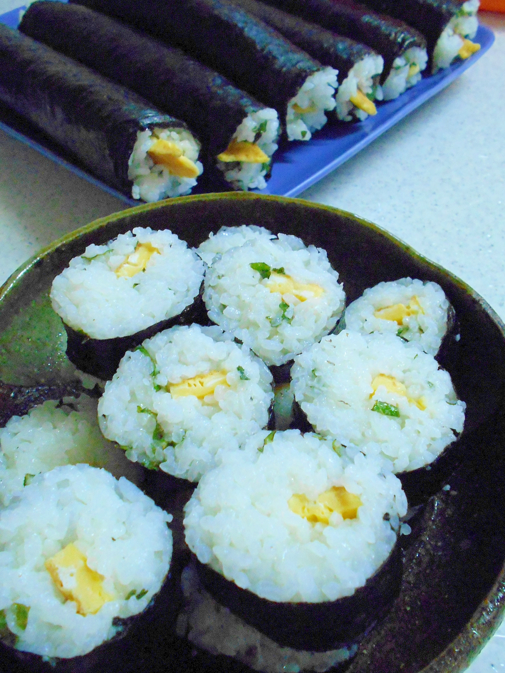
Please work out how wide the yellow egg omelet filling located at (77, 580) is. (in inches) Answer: Approx. 0.3 inches
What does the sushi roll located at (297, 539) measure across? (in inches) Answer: Approx. 1.8 inches
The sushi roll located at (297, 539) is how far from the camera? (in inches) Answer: Approx. 6.5 inches
